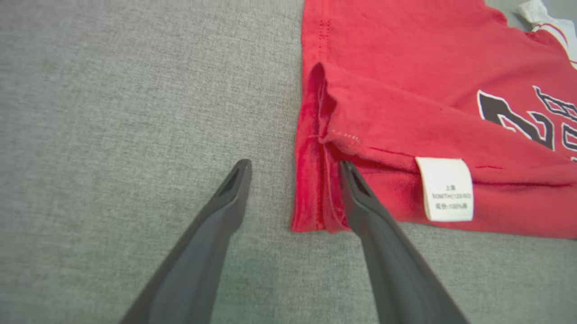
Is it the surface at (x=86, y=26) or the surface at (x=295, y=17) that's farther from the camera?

the surface at (x=295, y=17)

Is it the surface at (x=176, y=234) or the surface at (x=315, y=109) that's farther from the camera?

the surface at (x=315, y=109)

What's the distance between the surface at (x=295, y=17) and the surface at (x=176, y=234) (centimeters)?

14.7 cm

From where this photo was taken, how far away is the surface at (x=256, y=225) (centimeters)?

10.4 cm

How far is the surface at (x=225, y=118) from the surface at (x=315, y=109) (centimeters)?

4.7 cm

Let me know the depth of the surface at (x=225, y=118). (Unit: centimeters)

11.3 cm

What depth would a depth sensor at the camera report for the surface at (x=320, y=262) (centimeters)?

10.8 cm

